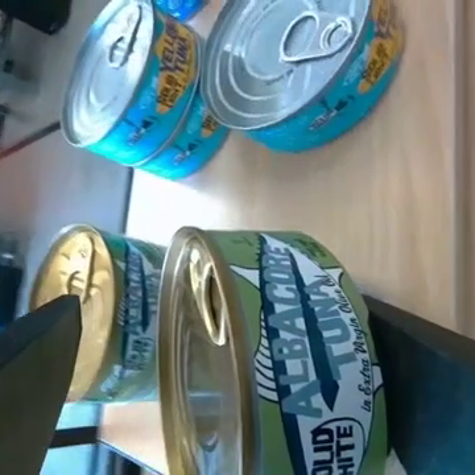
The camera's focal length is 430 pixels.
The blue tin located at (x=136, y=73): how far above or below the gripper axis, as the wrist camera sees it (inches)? up: 2.4
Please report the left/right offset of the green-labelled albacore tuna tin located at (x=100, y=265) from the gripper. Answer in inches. left: 1.8
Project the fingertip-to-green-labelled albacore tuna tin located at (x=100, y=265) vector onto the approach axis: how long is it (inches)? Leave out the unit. 3.0
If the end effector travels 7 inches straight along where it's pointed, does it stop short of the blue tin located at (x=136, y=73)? no
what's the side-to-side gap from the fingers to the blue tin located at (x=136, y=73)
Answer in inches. left: 1.2
